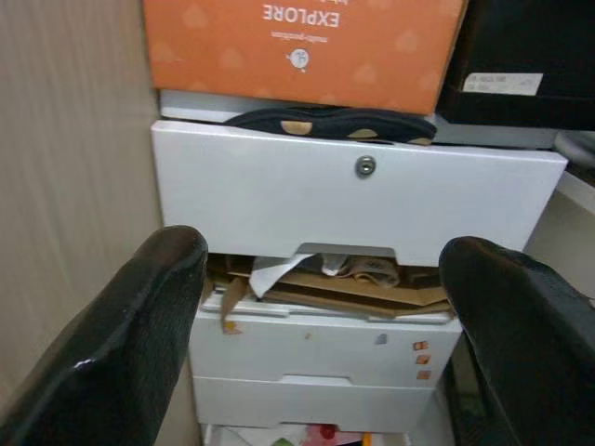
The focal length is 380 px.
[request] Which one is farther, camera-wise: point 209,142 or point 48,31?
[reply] point 209,142
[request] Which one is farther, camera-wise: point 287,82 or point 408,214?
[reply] point 408,214
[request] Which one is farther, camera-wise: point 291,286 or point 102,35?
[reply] point 291,286
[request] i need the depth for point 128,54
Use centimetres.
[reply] 31.6
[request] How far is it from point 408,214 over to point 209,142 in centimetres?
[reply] 22.9
